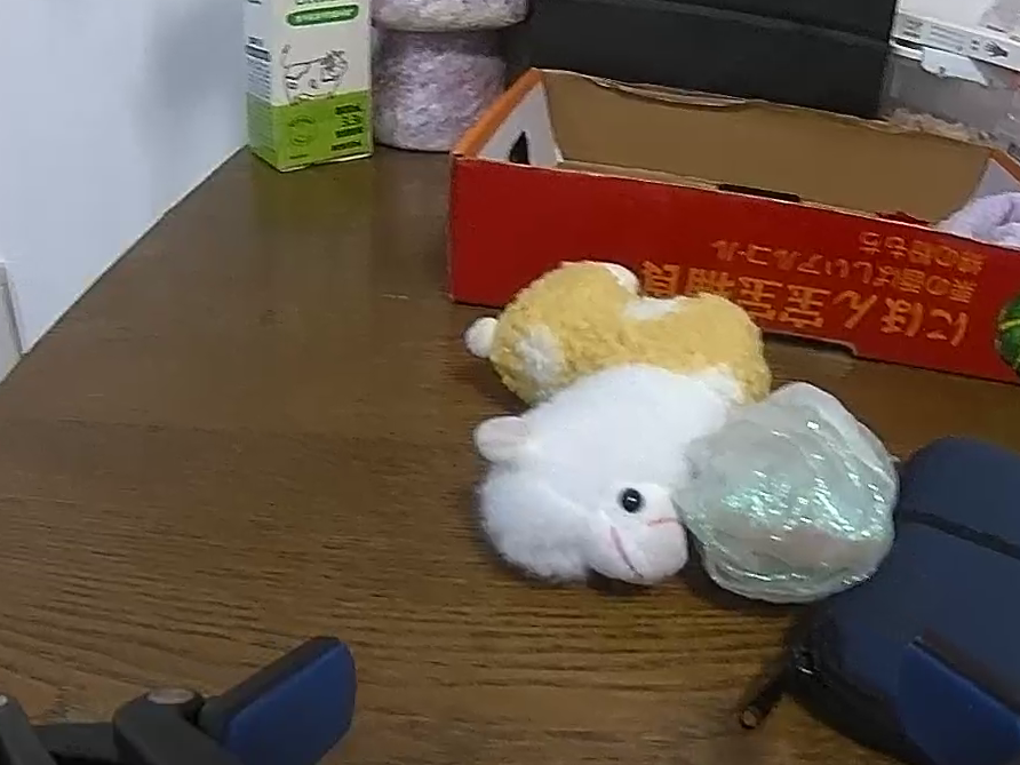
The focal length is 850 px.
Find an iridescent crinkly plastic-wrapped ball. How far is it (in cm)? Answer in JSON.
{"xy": [788, 494], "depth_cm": 21.1}
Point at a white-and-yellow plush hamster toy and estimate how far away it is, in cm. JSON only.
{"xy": [622, 376], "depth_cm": 25.6}
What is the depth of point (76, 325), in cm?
34.1
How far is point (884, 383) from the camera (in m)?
0.38
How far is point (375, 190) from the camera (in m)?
0.51
